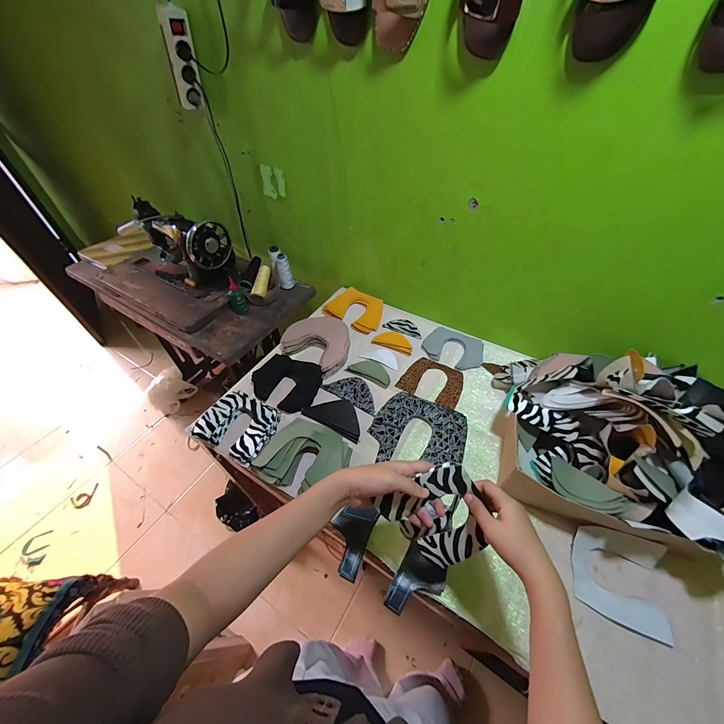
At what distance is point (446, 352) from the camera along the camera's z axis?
83.0 centimetres

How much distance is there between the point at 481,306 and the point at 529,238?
213 mm

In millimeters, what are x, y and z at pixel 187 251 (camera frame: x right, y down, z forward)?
(-479, -303, 867)

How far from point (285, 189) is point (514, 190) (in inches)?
24.22

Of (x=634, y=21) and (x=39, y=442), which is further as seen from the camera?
(x=39, y=442)

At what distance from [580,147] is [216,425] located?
844mm

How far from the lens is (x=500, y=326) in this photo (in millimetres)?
832

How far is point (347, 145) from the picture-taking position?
0.71 m

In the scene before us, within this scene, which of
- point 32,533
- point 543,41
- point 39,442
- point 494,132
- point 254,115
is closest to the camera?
point 543,41

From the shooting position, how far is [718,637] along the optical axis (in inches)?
17.75

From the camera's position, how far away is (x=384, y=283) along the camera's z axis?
94.5 cm

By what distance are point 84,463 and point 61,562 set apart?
39.4cm

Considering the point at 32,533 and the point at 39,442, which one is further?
the point at 39,442

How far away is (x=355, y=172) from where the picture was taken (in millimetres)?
748

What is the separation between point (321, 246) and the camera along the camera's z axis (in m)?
0.97

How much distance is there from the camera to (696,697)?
41.2 centimetres

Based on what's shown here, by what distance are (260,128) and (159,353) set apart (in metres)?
1.48

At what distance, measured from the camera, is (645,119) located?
45.6cm

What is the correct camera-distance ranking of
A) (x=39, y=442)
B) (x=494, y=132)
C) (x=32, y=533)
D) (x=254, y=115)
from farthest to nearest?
1. (x=39, y=442)
2. (x=32, y=533)
3. (x=254, y=115)
4. (x=494, y=132)

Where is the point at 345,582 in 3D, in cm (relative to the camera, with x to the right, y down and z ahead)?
(-5.7, 76.2, 108.9)

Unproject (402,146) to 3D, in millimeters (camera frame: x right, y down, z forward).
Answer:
(84, -446, 651)

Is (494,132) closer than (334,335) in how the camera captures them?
Yes

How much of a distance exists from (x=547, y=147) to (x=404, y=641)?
52.39 inches
